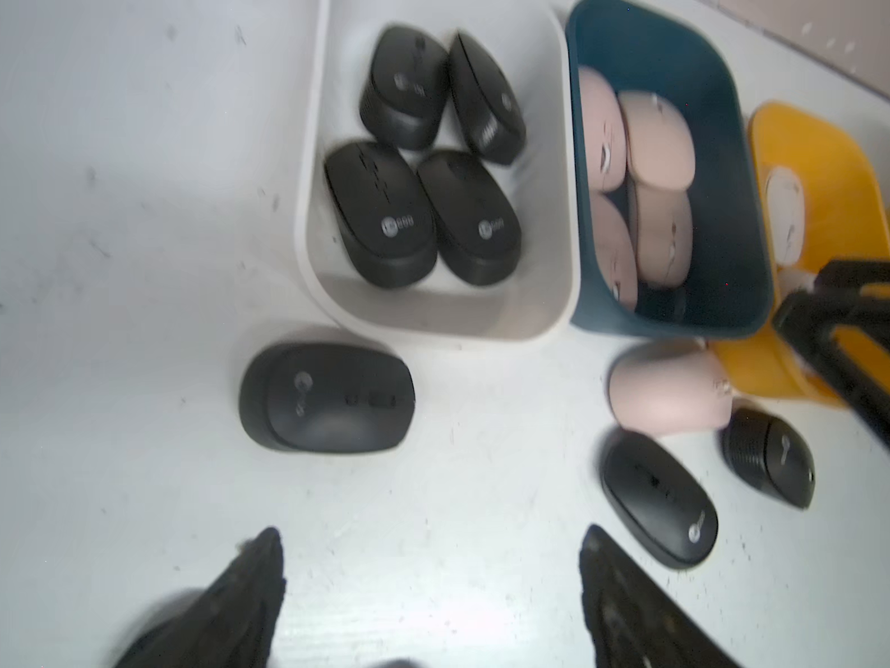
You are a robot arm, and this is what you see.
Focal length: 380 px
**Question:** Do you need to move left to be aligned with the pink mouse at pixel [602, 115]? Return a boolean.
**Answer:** false

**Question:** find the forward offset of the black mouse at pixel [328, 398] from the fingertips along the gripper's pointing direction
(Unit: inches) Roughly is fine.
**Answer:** The black mouse at pixel [328, 398]: 4 in.

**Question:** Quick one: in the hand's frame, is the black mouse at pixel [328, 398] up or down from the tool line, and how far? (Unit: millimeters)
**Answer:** The gripper should go 35 mm down.

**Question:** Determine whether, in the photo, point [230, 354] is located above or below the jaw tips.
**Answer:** Point [230, 354] appears above the jaw tips in the photo.

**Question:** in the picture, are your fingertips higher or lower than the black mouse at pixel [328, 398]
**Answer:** The fingertips are lower in the picture.

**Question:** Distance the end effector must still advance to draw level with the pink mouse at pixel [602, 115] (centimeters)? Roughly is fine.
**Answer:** Roughly 27 cm ahead of the tips.

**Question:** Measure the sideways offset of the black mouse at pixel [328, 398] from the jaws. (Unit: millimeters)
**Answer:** 54 mm left, roughly.

